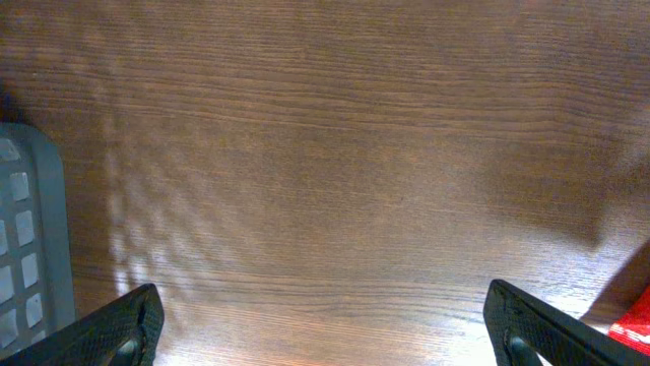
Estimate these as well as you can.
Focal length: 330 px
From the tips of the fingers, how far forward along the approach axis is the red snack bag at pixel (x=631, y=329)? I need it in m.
0.120 m
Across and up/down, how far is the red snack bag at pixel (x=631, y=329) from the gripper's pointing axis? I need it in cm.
right by 25.3 cm and down by 15.6 cm
